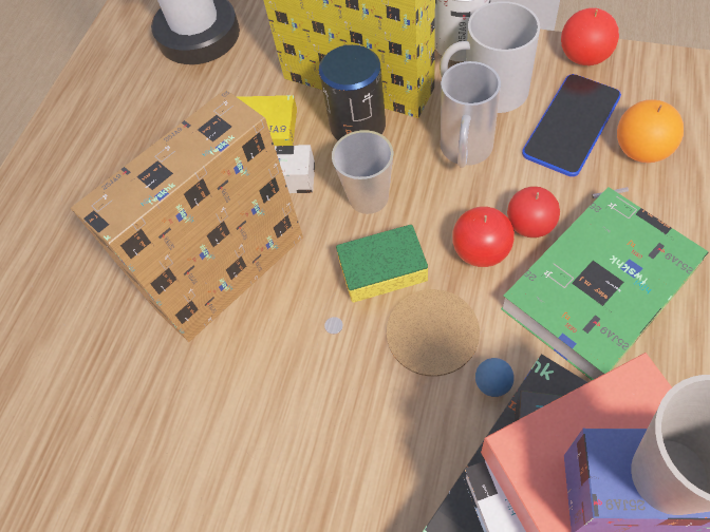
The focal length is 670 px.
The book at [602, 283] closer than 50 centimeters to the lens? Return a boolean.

False

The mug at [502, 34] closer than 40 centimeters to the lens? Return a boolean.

False

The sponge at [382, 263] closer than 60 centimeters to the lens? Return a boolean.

False

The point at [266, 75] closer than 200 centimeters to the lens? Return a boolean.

True

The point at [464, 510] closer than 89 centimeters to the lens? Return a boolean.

True

